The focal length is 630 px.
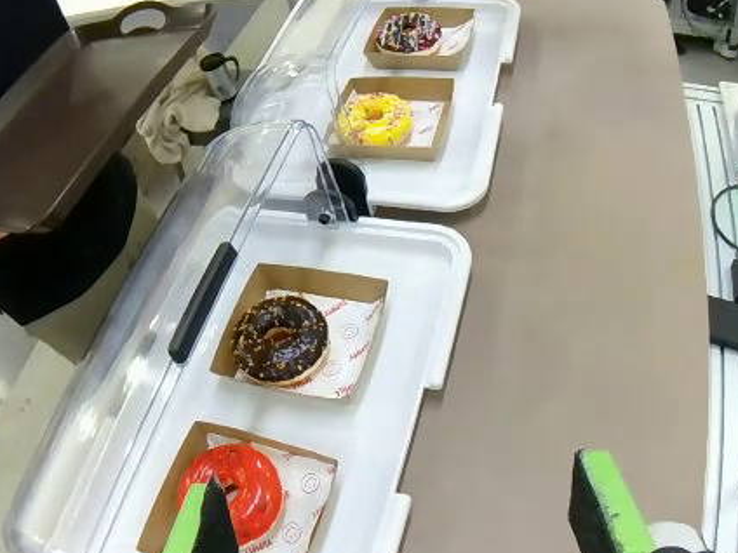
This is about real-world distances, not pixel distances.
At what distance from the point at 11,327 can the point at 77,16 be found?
1074 millimetres

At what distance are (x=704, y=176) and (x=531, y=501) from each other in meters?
0.620

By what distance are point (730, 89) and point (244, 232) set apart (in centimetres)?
91.2

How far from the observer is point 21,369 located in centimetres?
171.2

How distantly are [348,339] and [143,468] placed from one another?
229 millimetres

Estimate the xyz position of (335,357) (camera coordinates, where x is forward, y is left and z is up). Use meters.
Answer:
(0.583, 0.031, -0.075)

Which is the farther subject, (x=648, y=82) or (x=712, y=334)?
(x=648, y=82)

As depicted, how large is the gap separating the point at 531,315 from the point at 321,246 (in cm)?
22.9

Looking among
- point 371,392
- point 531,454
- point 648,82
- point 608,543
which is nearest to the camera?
point 608,543

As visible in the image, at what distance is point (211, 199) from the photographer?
476 millimetres

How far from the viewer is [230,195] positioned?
18.65 inches

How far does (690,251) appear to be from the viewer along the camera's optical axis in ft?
1.984

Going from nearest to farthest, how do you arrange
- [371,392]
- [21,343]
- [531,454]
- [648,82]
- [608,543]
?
[608,543] < [531,454] < [371,392] < [648,82] < [21,343]

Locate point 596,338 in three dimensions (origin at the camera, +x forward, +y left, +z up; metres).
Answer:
(0.565, -0.214, -0.057)

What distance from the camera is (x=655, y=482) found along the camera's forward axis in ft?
1.556

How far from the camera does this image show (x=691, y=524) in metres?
0.445

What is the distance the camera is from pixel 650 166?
0.682 metres

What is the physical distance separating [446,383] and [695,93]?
0.764 m

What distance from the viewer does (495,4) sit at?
0.895 m

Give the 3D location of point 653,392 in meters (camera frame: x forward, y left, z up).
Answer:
(0.523, -0.257, -0.102)

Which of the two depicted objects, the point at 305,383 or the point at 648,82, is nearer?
the point at 305,383

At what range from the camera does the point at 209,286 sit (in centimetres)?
41.2

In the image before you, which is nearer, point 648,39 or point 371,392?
point 371,392
